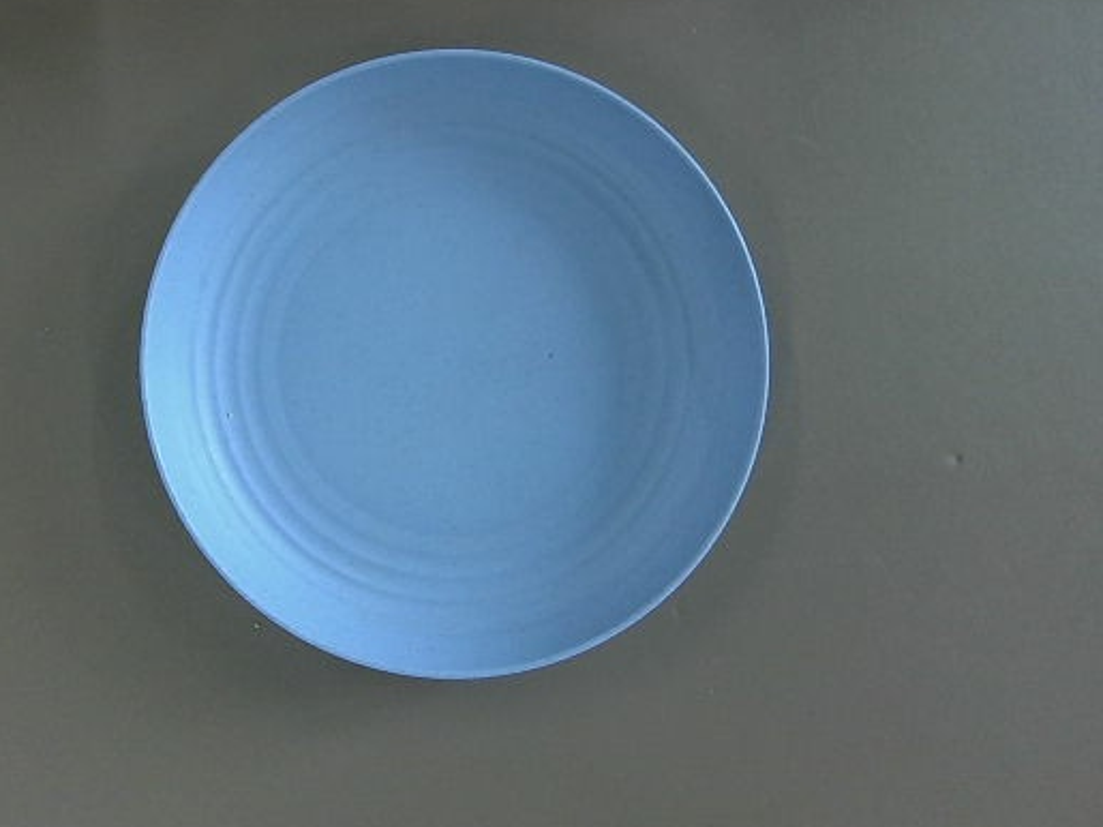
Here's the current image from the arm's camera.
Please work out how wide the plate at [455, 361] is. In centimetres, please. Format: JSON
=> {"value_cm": 22.8}
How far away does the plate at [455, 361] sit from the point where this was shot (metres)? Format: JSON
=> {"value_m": 0.381}
